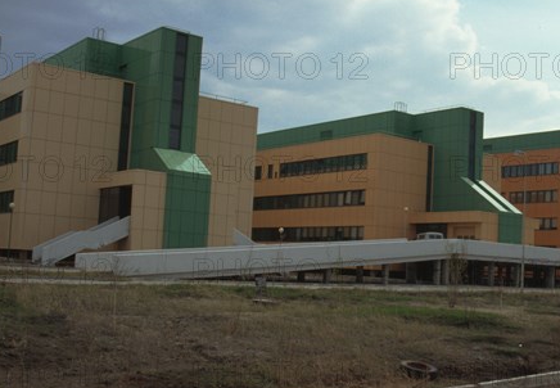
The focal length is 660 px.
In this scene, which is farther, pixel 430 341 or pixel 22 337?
pixel 430 341

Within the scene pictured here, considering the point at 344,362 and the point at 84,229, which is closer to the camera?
the point at 344,362

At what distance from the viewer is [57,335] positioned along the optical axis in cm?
1220

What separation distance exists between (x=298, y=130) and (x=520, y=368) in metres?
52.9

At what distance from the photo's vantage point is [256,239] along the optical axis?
63385 mm

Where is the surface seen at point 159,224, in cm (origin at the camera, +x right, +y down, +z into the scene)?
(-632, 160, 3527)

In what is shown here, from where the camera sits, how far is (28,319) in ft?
42.9

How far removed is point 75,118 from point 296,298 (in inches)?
718

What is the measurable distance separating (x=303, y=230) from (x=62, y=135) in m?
28.4

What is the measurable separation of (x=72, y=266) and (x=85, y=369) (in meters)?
22.7

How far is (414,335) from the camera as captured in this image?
50.1ft

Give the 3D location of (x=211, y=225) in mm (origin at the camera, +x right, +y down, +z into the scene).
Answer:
(-3937, 1819, 38289)

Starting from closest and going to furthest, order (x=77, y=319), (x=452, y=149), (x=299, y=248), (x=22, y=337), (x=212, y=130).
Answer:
(x=22, y=337) < (x=77, y=319) < (x=299, y=248) < (x=212, y=130) < (x=452, y=149)

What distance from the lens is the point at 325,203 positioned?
56588 mm

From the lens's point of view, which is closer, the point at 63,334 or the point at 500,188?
the point at 63,334

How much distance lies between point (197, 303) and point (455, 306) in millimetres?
10106

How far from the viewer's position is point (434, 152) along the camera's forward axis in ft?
180

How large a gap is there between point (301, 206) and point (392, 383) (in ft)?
156

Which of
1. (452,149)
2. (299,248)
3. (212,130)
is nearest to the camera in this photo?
(299,248)

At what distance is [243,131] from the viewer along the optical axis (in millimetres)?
42919

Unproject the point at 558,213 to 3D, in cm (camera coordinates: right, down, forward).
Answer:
(2715, 193, 6305)

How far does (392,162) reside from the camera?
5276 cm

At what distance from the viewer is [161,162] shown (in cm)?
3597
